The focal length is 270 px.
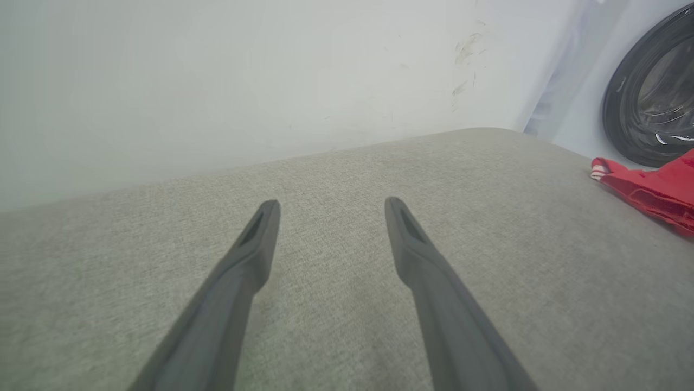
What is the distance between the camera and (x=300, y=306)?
0.133 m

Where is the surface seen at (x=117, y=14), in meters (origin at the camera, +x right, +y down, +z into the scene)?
(-0.244, -0.184, 0.271)

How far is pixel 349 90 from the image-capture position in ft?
1.590

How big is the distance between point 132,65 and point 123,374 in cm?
33.5

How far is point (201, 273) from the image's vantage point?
143 millimetres

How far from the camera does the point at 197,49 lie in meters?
0.328

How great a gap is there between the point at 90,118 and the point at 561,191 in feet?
1.757

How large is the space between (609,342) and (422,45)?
1.751 feet

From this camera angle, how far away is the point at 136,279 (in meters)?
0.137

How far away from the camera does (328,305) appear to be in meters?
0.135

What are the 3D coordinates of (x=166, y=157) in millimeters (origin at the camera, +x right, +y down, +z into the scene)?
(-251, -40, 369)

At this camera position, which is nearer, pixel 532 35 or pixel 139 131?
pixel 139 131

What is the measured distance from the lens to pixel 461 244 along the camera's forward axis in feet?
0.601

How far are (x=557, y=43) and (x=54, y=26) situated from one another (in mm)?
1138

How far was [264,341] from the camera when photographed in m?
0.117

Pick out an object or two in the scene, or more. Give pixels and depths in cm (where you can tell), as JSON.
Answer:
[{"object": "pale wall", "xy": [216, 82], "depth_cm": 35.9}, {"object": "dark round door", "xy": [656, 109]}, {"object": "garment", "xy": [650, 190]}]

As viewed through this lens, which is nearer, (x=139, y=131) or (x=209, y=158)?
(x=139, y=131)

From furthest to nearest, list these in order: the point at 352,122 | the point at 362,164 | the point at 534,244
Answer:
the point at 352,122 → the point at 362,164 → the point at 534,244
